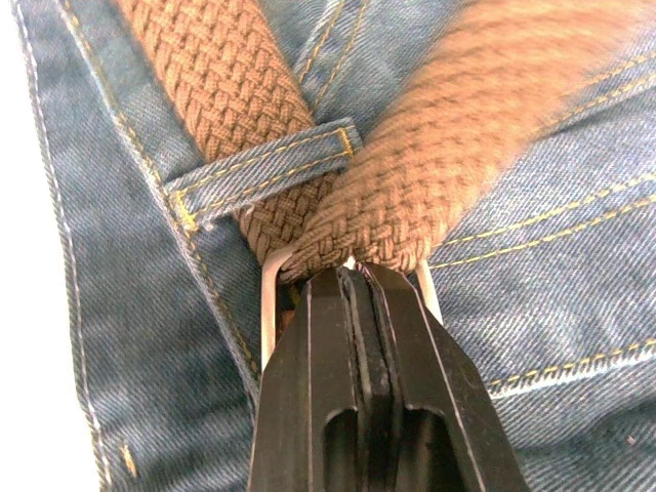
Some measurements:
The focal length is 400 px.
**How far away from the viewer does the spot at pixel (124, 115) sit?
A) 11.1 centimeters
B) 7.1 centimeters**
A

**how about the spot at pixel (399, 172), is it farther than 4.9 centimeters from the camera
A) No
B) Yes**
B

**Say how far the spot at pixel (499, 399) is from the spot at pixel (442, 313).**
2.3 centimeters.

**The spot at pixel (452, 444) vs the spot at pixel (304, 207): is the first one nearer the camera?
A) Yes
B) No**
A

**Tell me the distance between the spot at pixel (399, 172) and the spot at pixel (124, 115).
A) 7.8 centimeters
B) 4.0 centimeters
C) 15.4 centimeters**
A

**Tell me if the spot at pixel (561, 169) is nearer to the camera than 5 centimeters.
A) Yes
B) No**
B

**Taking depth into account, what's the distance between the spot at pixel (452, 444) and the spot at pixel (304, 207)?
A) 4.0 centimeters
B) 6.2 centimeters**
B

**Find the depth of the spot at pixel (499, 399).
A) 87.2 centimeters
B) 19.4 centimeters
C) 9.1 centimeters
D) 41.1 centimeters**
C

